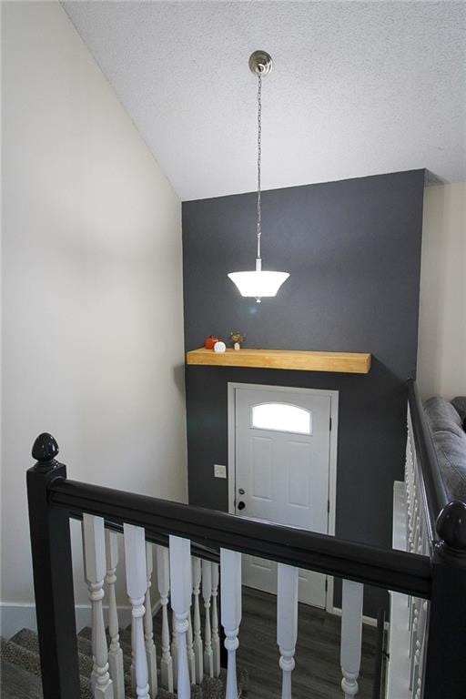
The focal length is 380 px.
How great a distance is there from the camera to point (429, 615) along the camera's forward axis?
2.25ft

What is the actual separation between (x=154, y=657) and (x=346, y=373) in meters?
2.45

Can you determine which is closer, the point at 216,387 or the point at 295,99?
the point at 295,99

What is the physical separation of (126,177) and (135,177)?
113 millimetres

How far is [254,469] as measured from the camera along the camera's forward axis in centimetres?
388

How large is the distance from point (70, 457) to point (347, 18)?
10.4ft

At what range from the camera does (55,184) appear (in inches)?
94.7

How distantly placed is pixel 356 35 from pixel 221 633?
396cm

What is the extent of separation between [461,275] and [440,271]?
16cm

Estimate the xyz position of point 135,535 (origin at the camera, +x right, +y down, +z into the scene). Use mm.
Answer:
(-259, 493, 1004)

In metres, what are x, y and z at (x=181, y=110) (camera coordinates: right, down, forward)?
(-0.39, -1.80, 2.86)

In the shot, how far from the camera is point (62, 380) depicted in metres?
2.51

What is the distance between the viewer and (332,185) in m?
3.32

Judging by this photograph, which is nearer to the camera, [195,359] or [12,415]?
[12,415]

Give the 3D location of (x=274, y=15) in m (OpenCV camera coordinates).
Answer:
(0.24, -1.93, 2.18)

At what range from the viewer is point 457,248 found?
3.22m

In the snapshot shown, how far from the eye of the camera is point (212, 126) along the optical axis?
9.64 feet

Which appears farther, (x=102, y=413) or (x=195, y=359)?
(x=195, y=359)

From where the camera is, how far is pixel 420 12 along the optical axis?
2.06 meters

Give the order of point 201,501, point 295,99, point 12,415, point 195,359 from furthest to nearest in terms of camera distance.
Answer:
point 201,501
point 195,359
point 295,99
point 12,415

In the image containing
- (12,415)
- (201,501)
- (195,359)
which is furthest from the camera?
(201,501)

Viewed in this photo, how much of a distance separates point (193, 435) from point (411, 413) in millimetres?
2442

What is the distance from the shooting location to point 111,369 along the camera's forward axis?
295 centimetres
